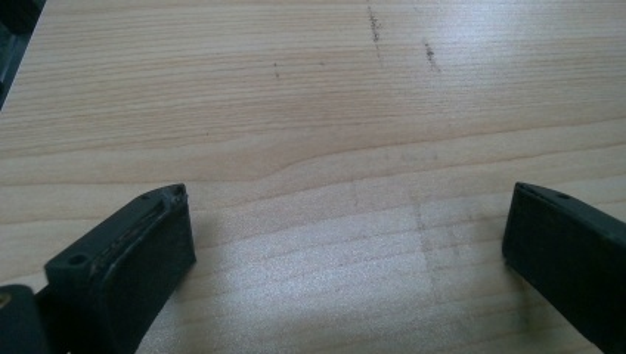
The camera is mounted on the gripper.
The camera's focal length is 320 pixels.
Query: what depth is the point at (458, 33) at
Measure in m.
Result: The depth is 0.162 m.
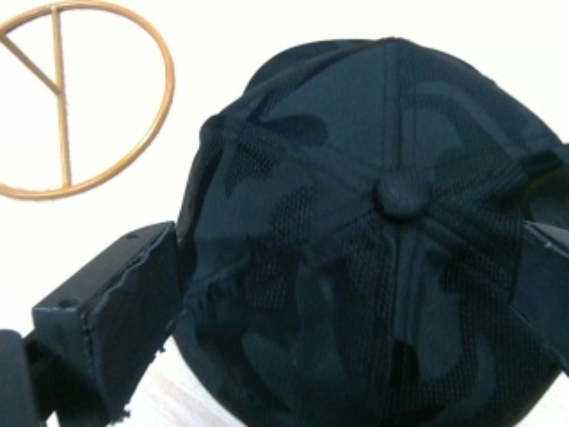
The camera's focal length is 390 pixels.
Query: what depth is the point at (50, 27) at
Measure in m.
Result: The depth is 0.314 m.
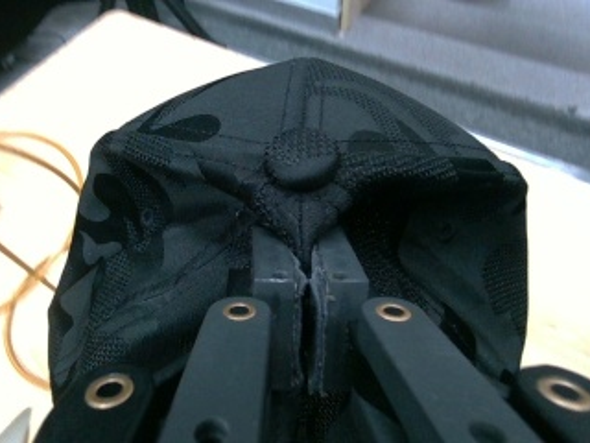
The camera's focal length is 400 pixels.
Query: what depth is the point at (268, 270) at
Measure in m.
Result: The depth is 0.081 m.
